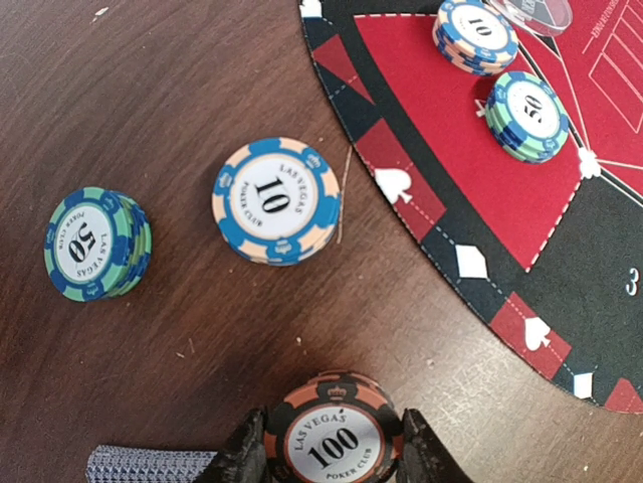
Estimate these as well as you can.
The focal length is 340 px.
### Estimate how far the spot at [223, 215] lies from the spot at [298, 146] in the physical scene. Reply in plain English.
The direct distance between the spot at [298, 146] and the spot at [223, 215] works out to 3.3 cm.

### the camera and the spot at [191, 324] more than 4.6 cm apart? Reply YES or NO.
YES

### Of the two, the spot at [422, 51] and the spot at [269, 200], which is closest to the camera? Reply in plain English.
Looking at the spot at [422, 51] and the spot at [269, 200], what sits nearer the lens is the spot at [269, 200].

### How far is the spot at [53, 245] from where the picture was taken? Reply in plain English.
Seen from the camera, the spot at [53, 245] lies at a depth of 9.4 cm.

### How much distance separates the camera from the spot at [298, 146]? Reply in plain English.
The range from the camera to the spot at [298, 146] is 10.6 cm.

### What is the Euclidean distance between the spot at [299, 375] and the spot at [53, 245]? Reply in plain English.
The straight-line distance between the spot at [299, 375] and the spot at [53, 245] is 10.3 cm.

